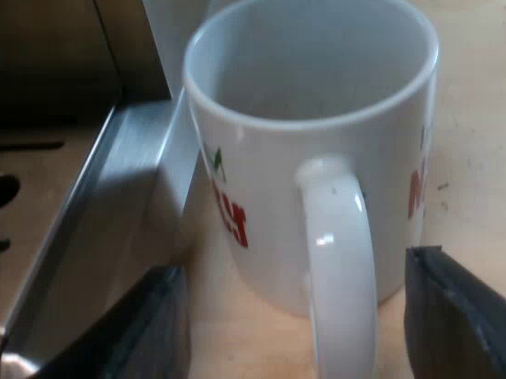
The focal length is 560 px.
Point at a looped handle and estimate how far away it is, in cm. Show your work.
Position in the image: (342, 260)
Edge pixels: (310, 271), (374, 265)
Size in pixels = √((374 − 310)² + (271 − 265)²) = 64 px
True size ≈ 1.6 cm
Distance = focal length × true size ÷ size in pixels = 560 × 1.6 ÷ 64 = 14.0 cm
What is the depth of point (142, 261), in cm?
19.1
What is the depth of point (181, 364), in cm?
11.4
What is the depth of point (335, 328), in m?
0.145
